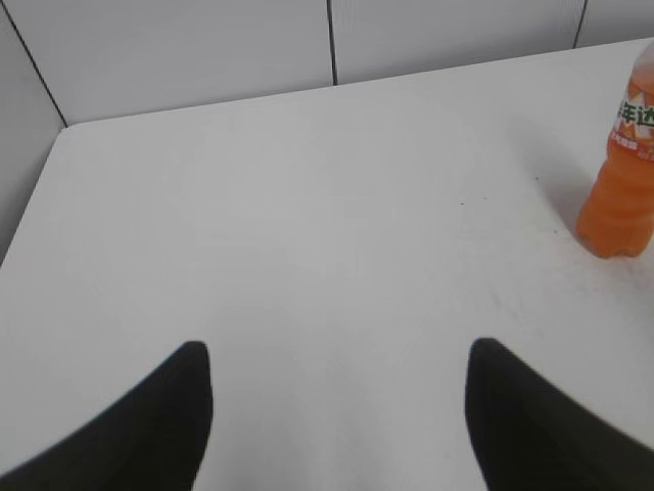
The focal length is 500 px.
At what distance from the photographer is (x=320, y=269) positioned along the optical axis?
1.584 feet

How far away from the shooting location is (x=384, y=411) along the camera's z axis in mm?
378

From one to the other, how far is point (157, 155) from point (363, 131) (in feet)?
0.868

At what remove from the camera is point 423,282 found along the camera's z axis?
0.460 meters

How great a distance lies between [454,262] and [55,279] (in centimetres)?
39.3

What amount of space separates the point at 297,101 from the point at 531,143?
0.313m

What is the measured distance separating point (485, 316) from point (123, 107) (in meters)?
0.575

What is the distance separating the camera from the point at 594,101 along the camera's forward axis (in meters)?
0.631

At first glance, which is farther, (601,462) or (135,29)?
(135,29)

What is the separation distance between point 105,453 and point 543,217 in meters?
0.495

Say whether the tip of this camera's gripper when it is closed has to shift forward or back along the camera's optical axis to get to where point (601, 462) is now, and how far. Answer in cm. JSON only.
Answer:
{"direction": "back", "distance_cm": 4.9}

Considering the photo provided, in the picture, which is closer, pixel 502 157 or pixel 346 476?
pixel 346 476

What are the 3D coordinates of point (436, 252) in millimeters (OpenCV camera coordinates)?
(106, 22, 484)

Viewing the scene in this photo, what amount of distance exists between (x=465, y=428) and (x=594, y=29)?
67.1 cm

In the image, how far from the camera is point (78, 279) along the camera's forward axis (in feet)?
1.657

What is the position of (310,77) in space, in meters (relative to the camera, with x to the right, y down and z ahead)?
(-0.025, -0.221, 0.736)

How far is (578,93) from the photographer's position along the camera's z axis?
64.7cm

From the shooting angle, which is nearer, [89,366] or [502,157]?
[89,366]

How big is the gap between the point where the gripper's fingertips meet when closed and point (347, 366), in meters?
0.297

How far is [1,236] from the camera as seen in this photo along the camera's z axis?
56.9 cm

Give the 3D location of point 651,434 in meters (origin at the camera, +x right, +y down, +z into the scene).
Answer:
(0.224, 0.142, 0.349)

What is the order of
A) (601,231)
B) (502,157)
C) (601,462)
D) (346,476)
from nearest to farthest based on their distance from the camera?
(601,462) < (346,476) < (601,231) < (502,157)

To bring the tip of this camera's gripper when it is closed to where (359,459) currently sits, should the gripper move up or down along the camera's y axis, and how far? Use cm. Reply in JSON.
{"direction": "down", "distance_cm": 12.7}

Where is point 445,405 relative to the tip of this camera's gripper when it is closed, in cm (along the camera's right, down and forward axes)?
(8.5, 9.6, 25.7)

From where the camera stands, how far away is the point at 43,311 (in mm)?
480

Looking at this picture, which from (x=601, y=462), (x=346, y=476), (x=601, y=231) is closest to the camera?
(x=601, y=462)

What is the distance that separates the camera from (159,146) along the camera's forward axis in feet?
2.170
